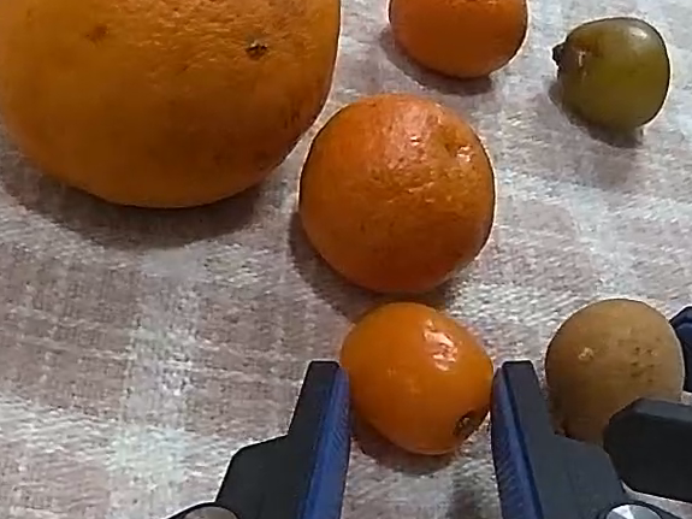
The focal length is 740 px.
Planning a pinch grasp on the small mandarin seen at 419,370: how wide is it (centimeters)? ~3 cm.
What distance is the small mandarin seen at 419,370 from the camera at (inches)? ~5 in.
